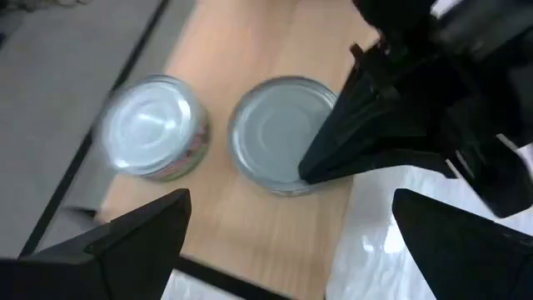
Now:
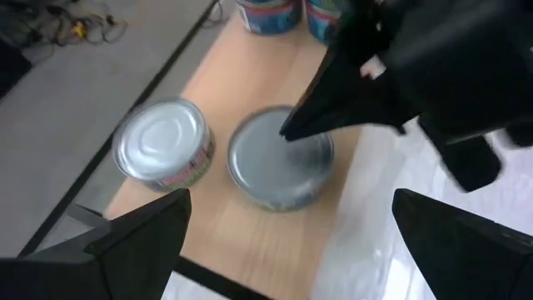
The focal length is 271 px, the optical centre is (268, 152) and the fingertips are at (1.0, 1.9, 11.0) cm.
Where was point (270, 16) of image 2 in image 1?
out of view
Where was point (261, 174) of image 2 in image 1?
[267, 159]
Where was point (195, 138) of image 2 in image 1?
[188, 123]
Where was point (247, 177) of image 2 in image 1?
[252, 159]
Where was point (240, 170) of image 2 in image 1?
[243, 152]
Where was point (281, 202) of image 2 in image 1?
[291, 188]
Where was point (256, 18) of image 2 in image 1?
out of view
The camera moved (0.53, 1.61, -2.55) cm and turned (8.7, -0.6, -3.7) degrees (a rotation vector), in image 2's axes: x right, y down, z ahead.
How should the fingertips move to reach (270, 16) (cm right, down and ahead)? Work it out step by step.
In image 1: out of view, so can't triangulate
Estimated depth ≈ 29.3 cm
Right of the camera ≈ 0.2 cm
Down from the camera ≈ -14.9 cm
Offset = (right, down, depth) - fingertips = (0.2, -14.9, 29.3) - (1.0, 1.9, 11.0) = (-0.8, -16.8, 18.3) cm
Is that point where the fingertips would close? no
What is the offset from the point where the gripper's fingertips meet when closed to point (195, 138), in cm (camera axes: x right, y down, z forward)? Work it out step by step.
In image 1: (188, 123)
Lens distortion: small
Without the rotation = (188, 123) rotated by (-8.7, 0.6, 3.7) degrees = (192, 159)
Shift in y = 159 - 138 = 21 px
Pixels from centre = 159 - 152 = 7 px
Depth = (focal length * move down - pixels from centre * move ahead) / shift = (271 * 1.61 - 7 * (-2.55)) / 21 = (436.31 - (-17.85)) / 21 = 454.16 / 21 = 21.6 cm
Right of the camera = (x - centre x) * depth / focal length = (195 - 268) * 21.6 / 271 = -5.8 cm
Down from the camera = (y - centre y) * depth / focal length = (138 - 152) * 21.6 / 271 = -1.1 cm
Offset = (right, down, depth) - fingertips = (-5.8, -1.1, 21.6) - (1.0, 1.9, 11.0) = (-6.8, -3.0, 10.6) cm
Is that point where the fingertips would close? no
